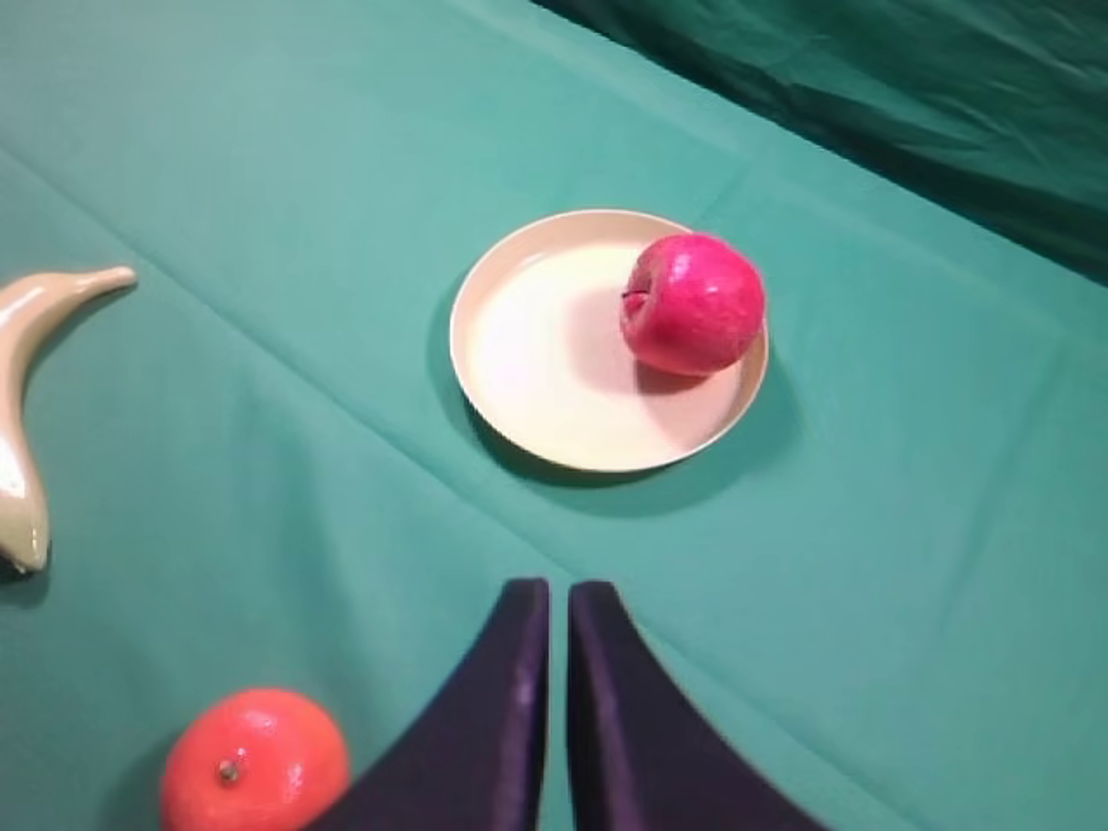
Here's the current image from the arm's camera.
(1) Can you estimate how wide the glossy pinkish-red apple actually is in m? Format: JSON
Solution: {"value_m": 0.075}
